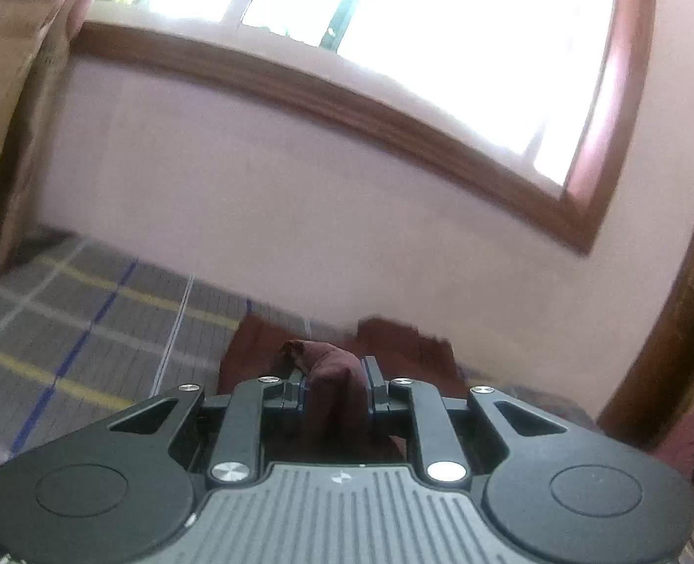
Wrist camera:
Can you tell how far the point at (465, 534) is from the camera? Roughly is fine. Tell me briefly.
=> About 5 cm.
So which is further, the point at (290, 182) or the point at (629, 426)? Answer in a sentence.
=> The point at (629, 426) is the farther one.
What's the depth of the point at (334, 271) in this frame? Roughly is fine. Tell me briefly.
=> Roughly 64 cm.
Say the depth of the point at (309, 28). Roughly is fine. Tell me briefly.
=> 56 cm.
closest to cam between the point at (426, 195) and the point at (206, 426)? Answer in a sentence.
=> I'd say the point at (206, 426).
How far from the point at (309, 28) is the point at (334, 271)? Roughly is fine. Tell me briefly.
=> 46 cm or so.
